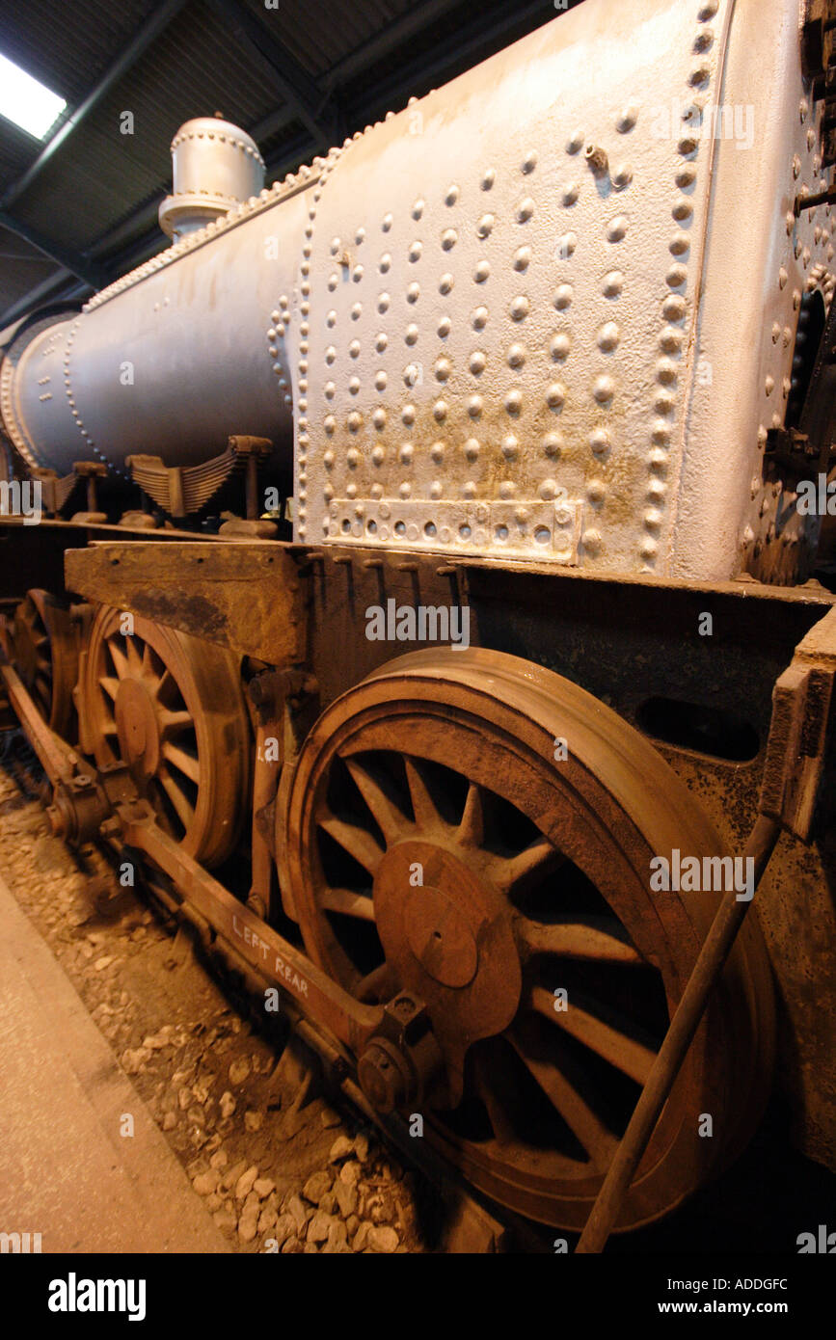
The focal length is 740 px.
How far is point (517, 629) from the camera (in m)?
1.521
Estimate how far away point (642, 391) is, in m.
1.346
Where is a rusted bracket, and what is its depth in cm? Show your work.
Position in the image: (203, 591)
Edge pixels: (65, 559), (306, 615)
Size in the image = √((306 - 65)² + (615 - 559)²) = 247 px
Real size ≈ 62.7 cm
Distance = focal length × real size / size in the image = 740 × 62.7 / 247 = 187.8 cm
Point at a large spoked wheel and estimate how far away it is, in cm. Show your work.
Position in the image: (524, 923)
Edge pixels: (384, 669), (681, 1199)
Size in the image = √((681 - 384)² + (1199 - 669)²) = 608 px
Real size ≈ 119.9 cm
Distance = focal length × real size / size in the image = 740 × 119.9 / 608 = 145.9 cm
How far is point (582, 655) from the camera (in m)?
1.426
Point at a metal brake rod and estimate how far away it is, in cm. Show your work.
Position in the image: (675, 1044)
Edge pixels: (583, 1253), (772, 818)
Size in the image = √((772 - 583)² + (1253 - 818)²) = 474 px
Real size ≈ 66.5 cm
Distance = focal length × real size / size in the image = 740 × 66.5 / 474 = 103.8 cm
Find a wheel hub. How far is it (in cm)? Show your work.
Position in the image: (449, 945)
Edge pixels: (412, 841), (460, 1098)
Size in the image = √((460 - 412)² + (1098 - 841)²) = 261 px
Real size ≈ 53.3 cm
Distance = focal length × real size / size in the image = 740 × 53.3 / 261 = 151.1 cm
